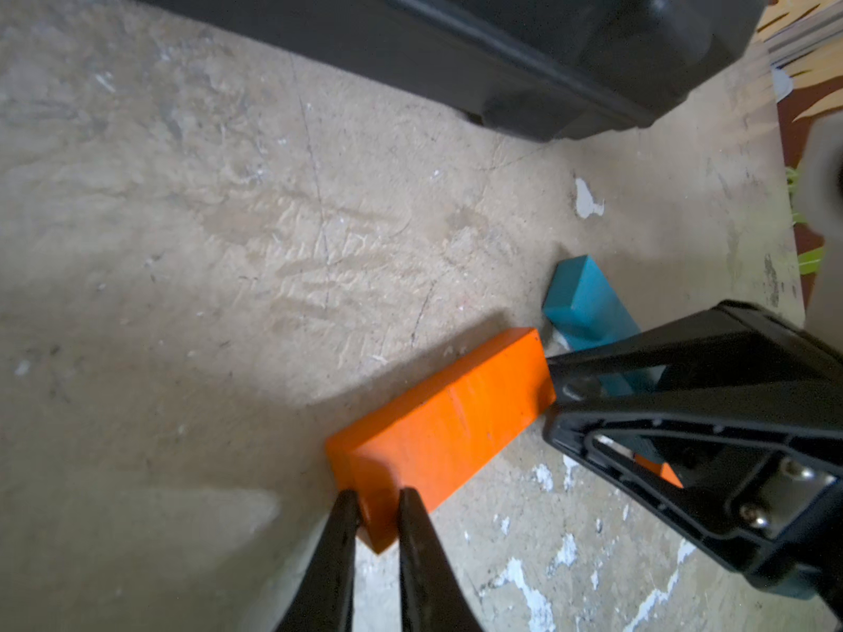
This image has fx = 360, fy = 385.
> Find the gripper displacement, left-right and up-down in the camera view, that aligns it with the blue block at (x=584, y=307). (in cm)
Right: 8.9 cm; up: 1.9 cm.
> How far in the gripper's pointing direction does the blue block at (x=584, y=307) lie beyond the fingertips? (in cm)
Roughly 7.7 cm.
